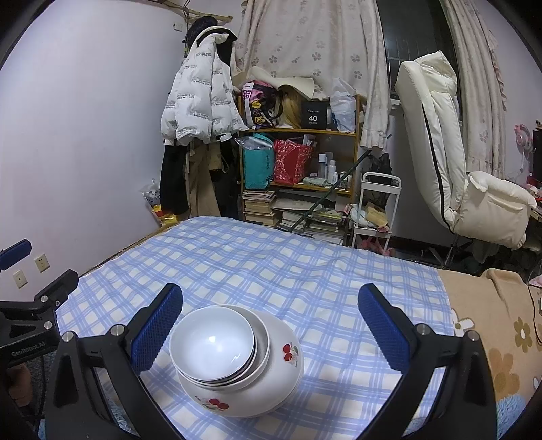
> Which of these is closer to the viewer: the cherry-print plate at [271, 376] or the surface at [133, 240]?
Going with the cherry-print plate at [271, 376].
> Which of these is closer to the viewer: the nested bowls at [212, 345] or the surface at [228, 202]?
Going with the nested bowls at [212, 345].
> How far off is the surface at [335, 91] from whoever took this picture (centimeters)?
That's 91.0 centimeters.
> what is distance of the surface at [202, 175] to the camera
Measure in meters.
Close to 1.243 meters.
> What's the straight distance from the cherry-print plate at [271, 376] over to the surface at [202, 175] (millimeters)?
1211 millimeters
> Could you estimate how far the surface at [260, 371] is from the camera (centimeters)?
It's roughly 20.7 centimeters from the lens.
